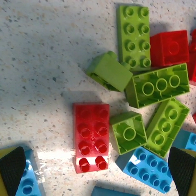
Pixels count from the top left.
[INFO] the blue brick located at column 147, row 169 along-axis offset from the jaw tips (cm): 4.8
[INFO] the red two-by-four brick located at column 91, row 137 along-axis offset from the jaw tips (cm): 4.6
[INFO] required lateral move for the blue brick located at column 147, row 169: right
